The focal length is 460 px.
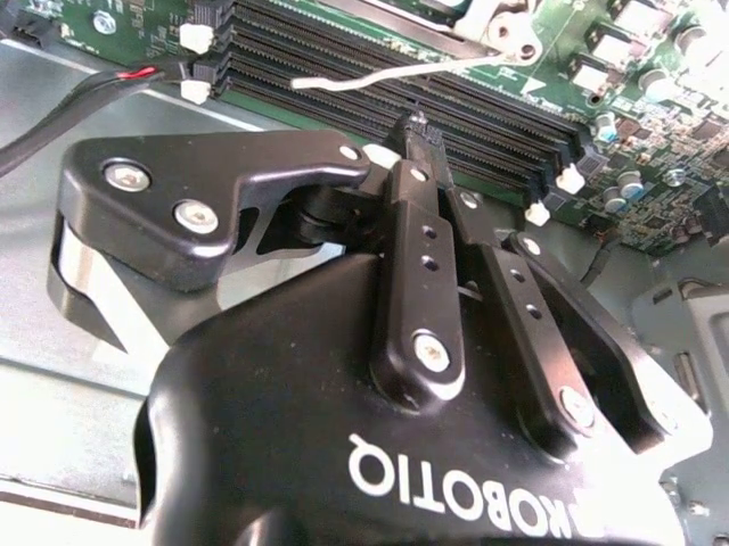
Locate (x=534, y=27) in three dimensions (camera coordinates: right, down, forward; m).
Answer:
(0.055, -0.079, 0.145)

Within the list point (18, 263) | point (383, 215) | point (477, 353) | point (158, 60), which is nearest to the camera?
point (477, 353)

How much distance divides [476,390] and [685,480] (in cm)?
12.9

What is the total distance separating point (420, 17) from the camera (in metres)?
0.146

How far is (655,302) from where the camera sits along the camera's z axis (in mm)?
180

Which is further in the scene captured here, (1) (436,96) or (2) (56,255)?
(1) (436,96)

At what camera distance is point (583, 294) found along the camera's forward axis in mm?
102

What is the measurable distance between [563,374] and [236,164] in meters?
0.066

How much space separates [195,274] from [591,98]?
155mm

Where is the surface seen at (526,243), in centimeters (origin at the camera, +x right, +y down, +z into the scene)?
(4.0, -0.7, 11.0)

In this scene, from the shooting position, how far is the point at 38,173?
0.473 ft

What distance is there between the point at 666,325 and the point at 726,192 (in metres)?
0.060

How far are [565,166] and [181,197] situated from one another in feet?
0.478

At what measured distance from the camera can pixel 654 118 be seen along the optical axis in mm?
163

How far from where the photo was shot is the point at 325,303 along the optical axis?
2.70 inches

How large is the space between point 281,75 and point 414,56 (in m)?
0.050

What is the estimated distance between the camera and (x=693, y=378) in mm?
154

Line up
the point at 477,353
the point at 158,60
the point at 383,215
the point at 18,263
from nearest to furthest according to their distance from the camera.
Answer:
the point at 477,353 → the point at 383,215 → the point at 18,263 → the point at 158,60

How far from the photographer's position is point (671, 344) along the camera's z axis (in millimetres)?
167

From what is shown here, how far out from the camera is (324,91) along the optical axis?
6.79 inches

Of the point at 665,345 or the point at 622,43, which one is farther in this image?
the point at 665,345

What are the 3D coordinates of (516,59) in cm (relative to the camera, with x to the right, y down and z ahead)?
(5.2, -7.2, 15.2)

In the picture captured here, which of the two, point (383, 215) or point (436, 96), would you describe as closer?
point (383, 215)
